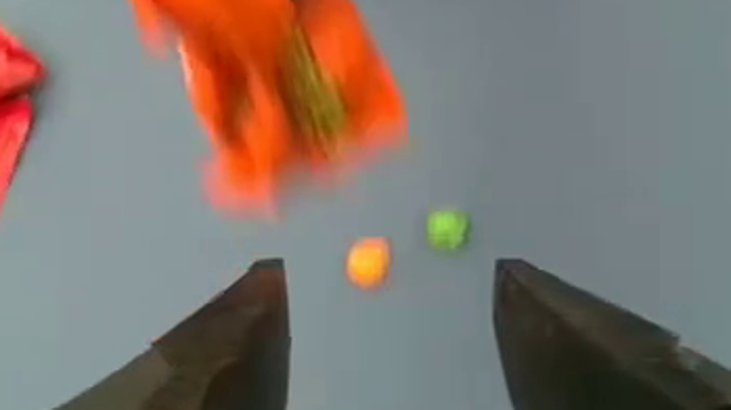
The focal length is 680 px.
(1) farther from camera: point (244, 283) or point (524, 239)?
Solution: Point (524, 239)
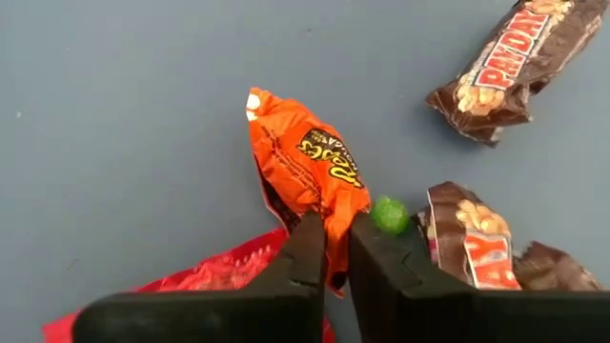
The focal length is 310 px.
(2) farther from camera: point (358, 40) or point (157, 140)?
Solution: Point (358, 40)
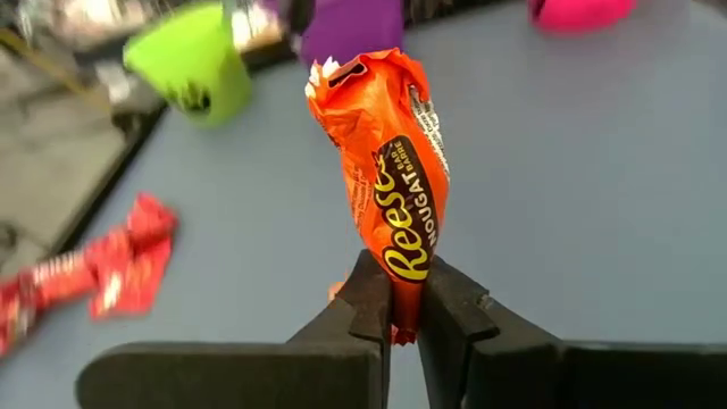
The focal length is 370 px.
(3) farther from camera: point (64, 23) or point (99, 82)?
Solution: Point (99, 82)
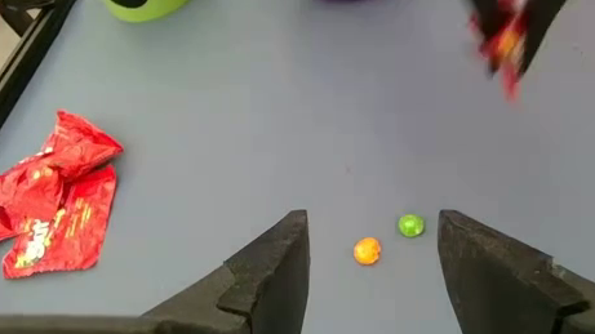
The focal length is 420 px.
(4) farther from camera: point (491, 272) or point (127, 199)?
Solution: Point (127, 199)
